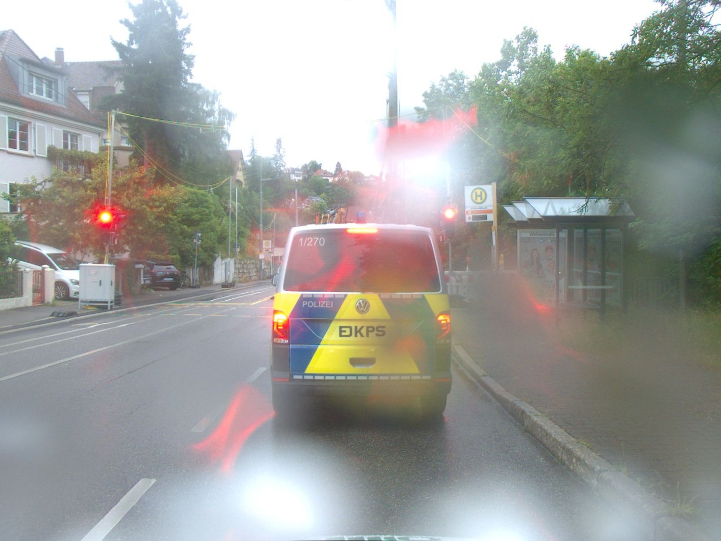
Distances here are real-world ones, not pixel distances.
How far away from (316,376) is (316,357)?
6.9 inches

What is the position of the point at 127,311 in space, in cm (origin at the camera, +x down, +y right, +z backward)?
(124, -739, -2294)

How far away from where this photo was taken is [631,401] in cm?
777

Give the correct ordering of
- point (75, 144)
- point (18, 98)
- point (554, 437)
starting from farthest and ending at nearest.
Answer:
1. point (75, 144)
2. point (18, 98)
3. point (554, 437)

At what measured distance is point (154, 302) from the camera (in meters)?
27.3

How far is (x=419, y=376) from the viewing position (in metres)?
7.02

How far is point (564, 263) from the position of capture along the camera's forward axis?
1915 centimetres

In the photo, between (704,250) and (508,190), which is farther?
(508,190)

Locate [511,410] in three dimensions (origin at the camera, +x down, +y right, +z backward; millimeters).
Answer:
(1472, 1671, -8087)

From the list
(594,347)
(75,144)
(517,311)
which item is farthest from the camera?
(75,144)

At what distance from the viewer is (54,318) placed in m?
18.8

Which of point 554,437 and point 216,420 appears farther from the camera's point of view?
point 216,420

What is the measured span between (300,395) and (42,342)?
888 cm

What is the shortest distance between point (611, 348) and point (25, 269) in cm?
1719

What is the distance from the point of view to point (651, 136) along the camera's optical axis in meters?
14.0

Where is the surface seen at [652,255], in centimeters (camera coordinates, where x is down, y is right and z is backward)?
(-44, 895, -2249)

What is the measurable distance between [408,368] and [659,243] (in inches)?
543

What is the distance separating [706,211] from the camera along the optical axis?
65.1ft

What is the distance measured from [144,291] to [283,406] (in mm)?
26361

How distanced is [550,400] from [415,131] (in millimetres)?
49364

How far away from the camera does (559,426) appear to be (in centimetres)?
660

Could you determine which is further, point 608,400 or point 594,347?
point 594,347

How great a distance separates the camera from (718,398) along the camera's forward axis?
805cm
